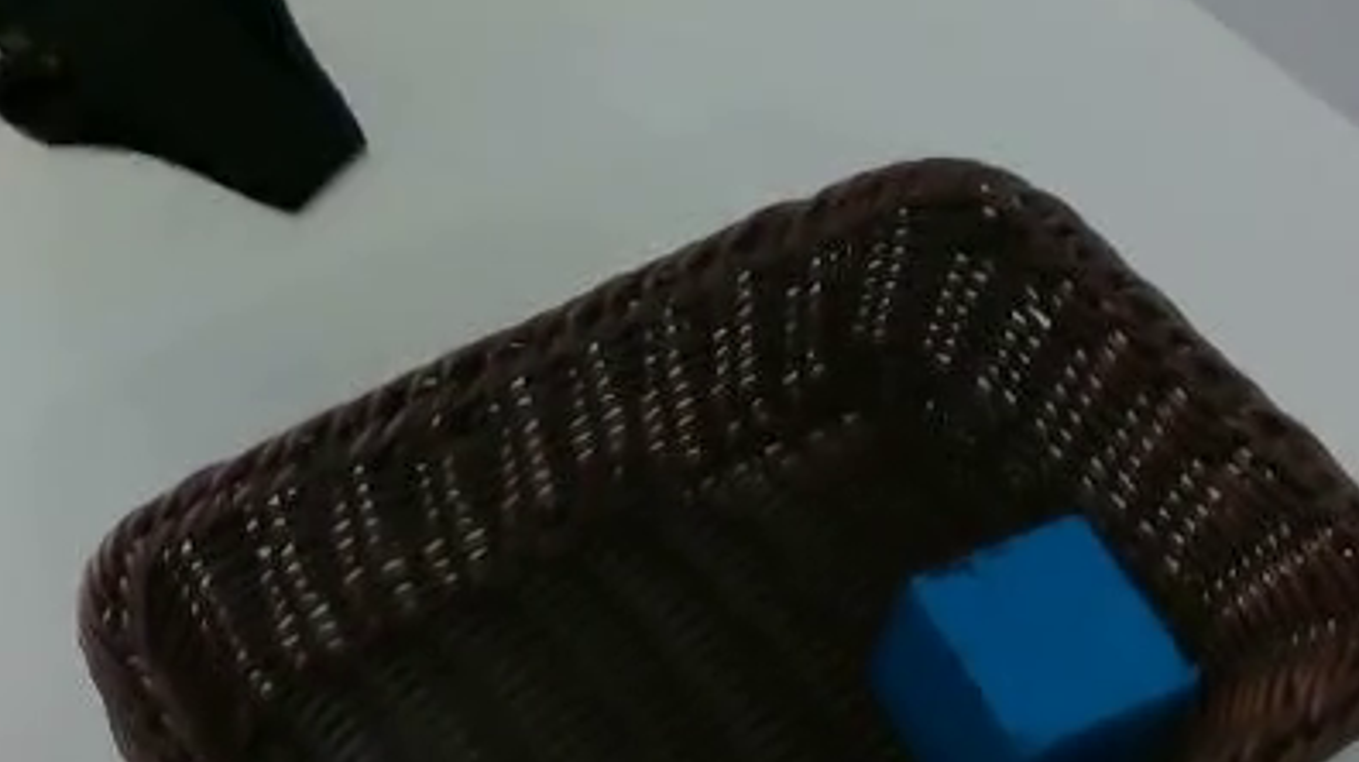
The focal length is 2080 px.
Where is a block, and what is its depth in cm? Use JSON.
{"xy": [1034, 677], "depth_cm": 48.9}
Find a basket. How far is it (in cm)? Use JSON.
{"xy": [142, 626], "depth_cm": 48.5}
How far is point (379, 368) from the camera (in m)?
0.622
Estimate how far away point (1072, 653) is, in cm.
49.4
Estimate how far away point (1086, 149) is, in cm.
69.3
